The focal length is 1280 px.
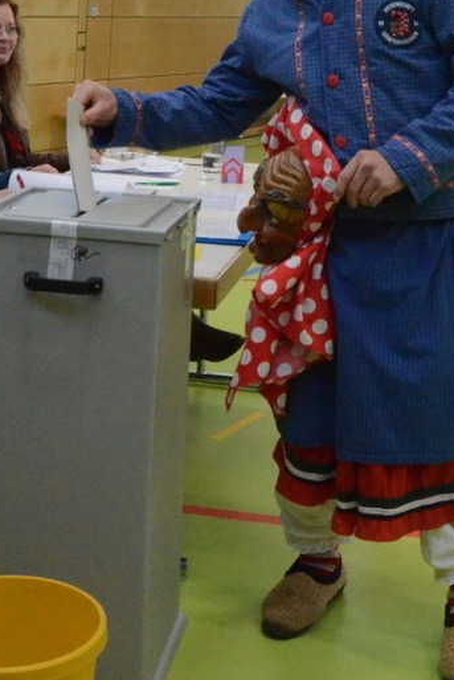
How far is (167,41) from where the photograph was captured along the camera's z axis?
9.69 metres

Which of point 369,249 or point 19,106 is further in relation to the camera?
point 19,106

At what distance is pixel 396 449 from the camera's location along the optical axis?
2.41 m

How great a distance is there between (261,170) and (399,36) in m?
0.39

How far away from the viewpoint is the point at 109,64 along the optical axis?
29.6ft

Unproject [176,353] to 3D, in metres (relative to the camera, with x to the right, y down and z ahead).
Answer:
(-0.09, 0.03, 2.34)

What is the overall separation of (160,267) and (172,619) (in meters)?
0.79

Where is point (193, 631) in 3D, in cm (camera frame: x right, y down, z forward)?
(-7, 60, 266)

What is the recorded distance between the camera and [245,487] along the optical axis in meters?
3.49

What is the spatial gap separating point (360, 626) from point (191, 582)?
404mm

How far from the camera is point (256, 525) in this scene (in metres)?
3.23

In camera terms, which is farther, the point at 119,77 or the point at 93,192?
the point at 119,77

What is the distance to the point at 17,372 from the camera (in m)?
2.23

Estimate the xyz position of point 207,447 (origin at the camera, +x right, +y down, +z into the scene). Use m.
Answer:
(-0.06, 0.32, 3.76)

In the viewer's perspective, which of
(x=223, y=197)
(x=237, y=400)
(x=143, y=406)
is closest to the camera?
(x=143, y=406)

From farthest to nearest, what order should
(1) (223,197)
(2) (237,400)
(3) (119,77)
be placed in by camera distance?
(3) (119,77) → (2) (237,400) → (1) (223,197)

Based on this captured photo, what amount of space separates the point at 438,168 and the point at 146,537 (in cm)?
83

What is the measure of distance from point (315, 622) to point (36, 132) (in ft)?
20.4

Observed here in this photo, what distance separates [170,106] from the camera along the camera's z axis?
257 centimetres

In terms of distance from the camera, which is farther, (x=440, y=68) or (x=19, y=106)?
(x=19, y=106)

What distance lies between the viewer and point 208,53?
405 inches

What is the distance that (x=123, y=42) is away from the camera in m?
9.16

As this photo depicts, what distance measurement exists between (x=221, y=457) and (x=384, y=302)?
1.41 m
